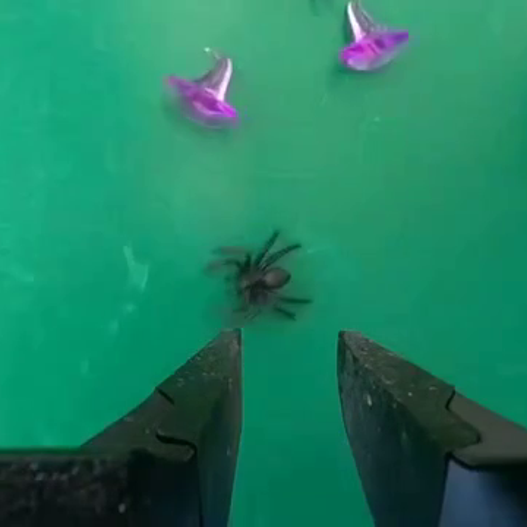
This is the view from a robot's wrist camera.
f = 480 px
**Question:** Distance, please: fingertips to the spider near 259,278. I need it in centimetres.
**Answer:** 4.5 centimetres away.

